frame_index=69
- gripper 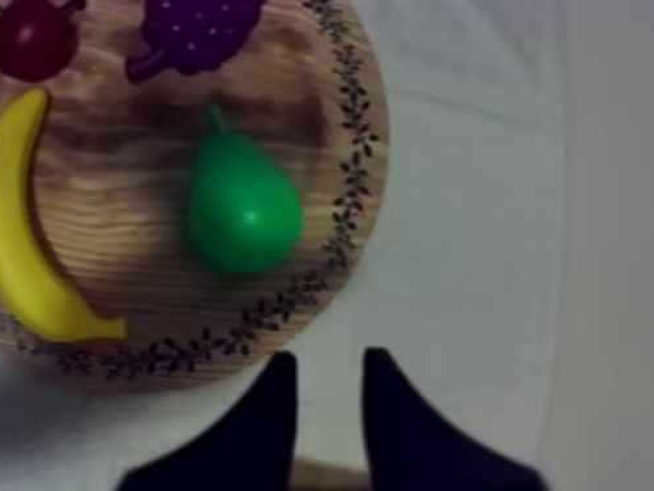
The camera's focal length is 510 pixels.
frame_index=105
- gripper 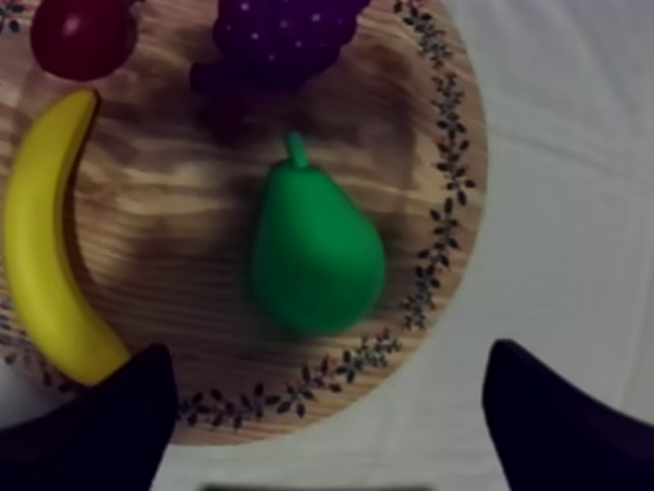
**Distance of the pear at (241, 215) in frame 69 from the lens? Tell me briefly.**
Roughly 9.6 inches from the viewpoint.

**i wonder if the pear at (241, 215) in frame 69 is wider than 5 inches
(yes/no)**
no

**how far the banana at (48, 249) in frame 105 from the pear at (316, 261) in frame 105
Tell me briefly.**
Close to 4.6 inches.

